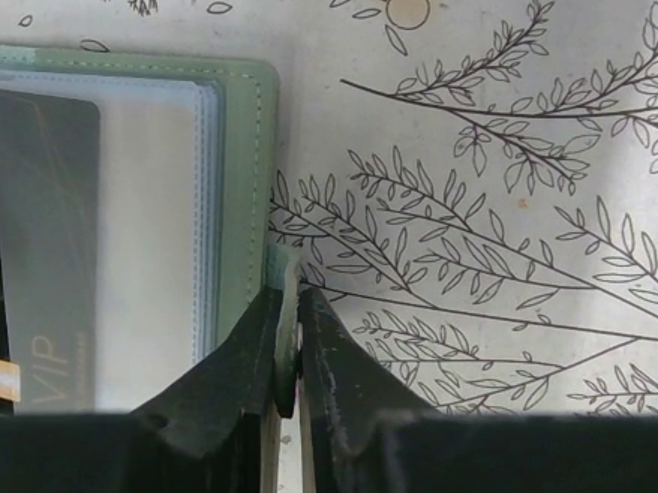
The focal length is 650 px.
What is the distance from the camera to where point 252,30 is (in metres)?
0.140

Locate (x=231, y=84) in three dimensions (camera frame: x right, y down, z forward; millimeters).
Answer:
(-22, -35, 140)

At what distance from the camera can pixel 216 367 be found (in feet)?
0.314

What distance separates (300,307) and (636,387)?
7.4 cm

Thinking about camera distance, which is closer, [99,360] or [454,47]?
[454,47]

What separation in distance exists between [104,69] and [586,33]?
10.2cm

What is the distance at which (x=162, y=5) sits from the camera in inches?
5.61

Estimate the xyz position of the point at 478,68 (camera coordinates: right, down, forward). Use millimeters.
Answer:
(30, -36, 132)

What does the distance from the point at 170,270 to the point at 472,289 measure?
0.069 metres

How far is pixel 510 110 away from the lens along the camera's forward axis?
133mm

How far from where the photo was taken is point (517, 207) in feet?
0.451

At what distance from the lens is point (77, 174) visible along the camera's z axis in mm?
145

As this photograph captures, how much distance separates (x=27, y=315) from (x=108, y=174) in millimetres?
43

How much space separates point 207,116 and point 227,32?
2.0 cm

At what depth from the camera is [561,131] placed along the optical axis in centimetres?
13.2

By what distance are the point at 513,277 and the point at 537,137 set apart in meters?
0.030

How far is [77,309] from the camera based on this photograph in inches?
6.10

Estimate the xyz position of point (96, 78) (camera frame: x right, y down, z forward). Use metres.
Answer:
(-0.052, -0.038, 0.141)

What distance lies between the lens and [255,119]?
141 mm
